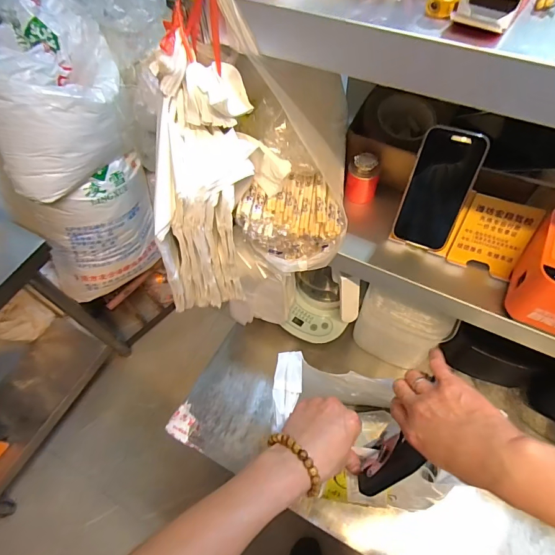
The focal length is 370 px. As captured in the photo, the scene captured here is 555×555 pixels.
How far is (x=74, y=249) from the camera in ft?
3.901

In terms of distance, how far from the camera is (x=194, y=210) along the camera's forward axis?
394 mm

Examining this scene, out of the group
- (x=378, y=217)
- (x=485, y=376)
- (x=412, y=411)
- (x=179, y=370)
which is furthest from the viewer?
(x=179, y=370)

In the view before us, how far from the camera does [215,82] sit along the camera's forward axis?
0.341 meters

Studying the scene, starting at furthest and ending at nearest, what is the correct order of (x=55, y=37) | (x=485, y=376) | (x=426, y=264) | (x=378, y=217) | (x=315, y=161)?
1. (x=55, y=37)
2. (x=485, y=376)
3. (x=378, y=217)
4. (x=426, y=264)
5. (x=315, y=161)

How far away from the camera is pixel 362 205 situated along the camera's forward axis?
56.8 cm

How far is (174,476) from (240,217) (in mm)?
1536

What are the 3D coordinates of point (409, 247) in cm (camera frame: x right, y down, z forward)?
(18.2, -4.2, 51.2)

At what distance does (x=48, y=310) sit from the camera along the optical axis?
1.429m

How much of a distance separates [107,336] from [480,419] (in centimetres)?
140.2

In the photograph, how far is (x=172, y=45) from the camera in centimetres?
33.7

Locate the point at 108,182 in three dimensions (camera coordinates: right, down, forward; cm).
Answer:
(-49.6, -27.8, 109.0)

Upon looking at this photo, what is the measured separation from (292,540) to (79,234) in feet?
3.944

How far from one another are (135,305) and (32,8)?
1.060 metres

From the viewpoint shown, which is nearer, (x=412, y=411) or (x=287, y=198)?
(x=412, y=411)

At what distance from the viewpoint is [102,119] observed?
3.127 feet

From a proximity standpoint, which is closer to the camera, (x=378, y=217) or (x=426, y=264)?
(x=426, y=264)

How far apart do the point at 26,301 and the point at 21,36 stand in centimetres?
80.9

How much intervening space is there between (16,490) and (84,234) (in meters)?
0.957

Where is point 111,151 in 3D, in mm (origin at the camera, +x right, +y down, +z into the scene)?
(-453, -343, 1011)

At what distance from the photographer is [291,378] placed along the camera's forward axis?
1.450 ft

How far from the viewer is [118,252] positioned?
126.4 cm

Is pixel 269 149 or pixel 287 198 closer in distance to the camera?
pixel 269 149
